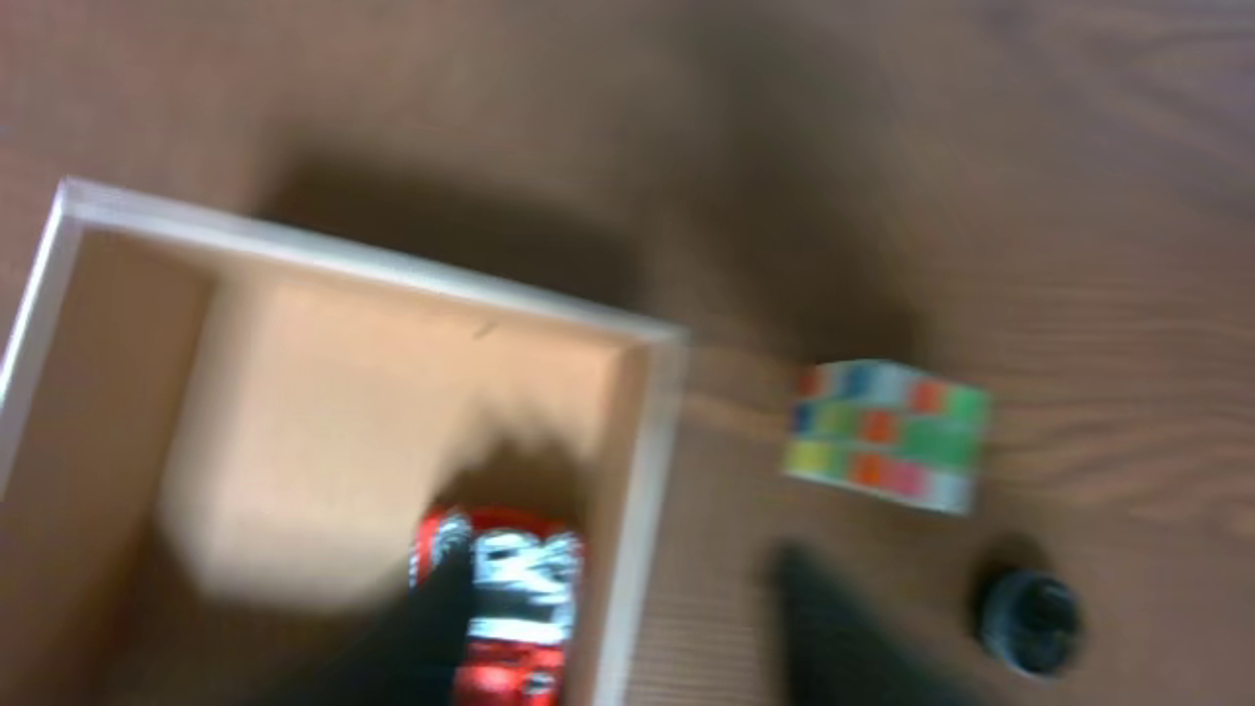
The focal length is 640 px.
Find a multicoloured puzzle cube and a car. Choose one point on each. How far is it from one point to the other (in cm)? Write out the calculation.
Multicoloured puzzle cube: pixel (891, 422), depth ≈ 27.9 cm
Car: pixel (524, 548), depth ≈ 26.9 cm
Offset in the image plane ≈ 16.8 cm
Depth offset = 27.9 - 26.9 = 1.0 cm
Straight-line distance = sqrt(offset in the image plane^2 + depth offset^2) = sqrt(16.8^2 + 1.0^2) = 16.8 cm
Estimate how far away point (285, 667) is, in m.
0.273
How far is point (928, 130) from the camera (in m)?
0.363
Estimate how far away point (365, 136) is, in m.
0.301
